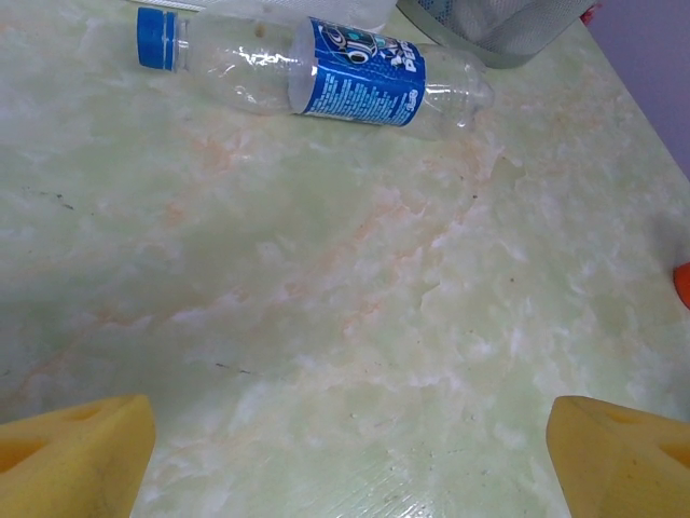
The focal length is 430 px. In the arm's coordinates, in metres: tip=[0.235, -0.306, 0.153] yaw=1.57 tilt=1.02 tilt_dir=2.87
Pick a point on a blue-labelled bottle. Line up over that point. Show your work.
Blue-labelled bottle: pixel (325, 76)
Where the gripper would land: (237, 428)
Error right in the image ≈ 0.016 m
Error up in the image ≈ 0.192 m
Image right, in the arm's axes = (cos(yaw), sin(yaw)) = (cos(1.57), sin(1.57)) = (0.001, 1.000)
Image up, in the arm's axes = (-sin(yaw), cos(yaw)) = (-1.000, 0.001)
Move = error right × image right + error up × image up = 0.016 × (0.001, 1.000) + 0.192 × (-1.000, 0.001) = (-0.192, 0.016) m
Goal = tip + move = (0.235, -0.306) + (-0.192, 0.016) = (0.043, -0.290) m
Distance to move = √((-0.192)² + 0.016²) = 0.193 m
Lined up before moving (within 0.02 m)? 0.193 ≥ 0.02, so no
